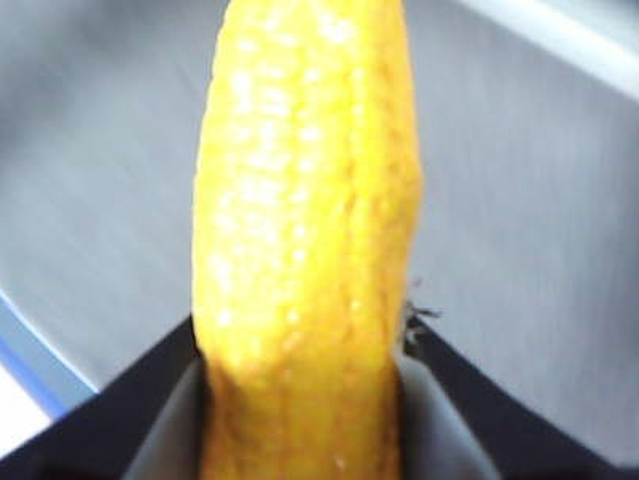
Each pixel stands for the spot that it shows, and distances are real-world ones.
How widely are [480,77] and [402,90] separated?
26.1 centimetres

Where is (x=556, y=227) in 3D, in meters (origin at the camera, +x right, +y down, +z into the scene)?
(0.108, -0.006, 0.331)

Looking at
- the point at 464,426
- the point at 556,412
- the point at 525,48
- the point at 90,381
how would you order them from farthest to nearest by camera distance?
the point at 90,381 → the point at 525,48 → the point at 556,412 → the point at 464,426

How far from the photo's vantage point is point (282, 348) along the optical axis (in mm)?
99

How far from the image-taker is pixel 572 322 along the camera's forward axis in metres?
0.324

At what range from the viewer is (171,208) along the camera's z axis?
1.245 ft

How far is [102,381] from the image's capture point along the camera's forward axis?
0.373m

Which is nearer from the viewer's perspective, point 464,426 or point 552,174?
point 464,426

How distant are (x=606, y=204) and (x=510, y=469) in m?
0.272

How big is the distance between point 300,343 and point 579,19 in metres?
0.249

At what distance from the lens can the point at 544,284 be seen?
329mm

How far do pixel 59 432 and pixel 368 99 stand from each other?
58mm

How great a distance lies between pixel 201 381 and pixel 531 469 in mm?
49

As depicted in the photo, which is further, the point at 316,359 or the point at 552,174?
the point at 552,174

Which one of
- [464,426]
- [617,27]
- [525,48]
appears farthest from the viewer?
[525,48]

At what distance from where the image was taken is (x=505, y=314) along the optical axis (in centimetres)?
33.1

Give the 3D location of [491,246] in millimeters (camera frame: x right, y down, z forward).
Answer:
(80, 3, 337)

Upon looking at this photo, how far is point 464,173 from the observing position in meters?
0.345

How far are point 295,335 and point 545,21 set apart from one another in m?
0.266

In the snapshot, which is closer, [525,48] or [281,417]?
[281,417]

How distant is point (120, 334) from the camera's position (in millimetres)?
374

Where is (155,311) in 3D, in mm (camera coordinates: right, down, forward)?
(-85, 37, 372)

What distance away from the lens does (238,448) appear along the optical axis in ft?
0.340
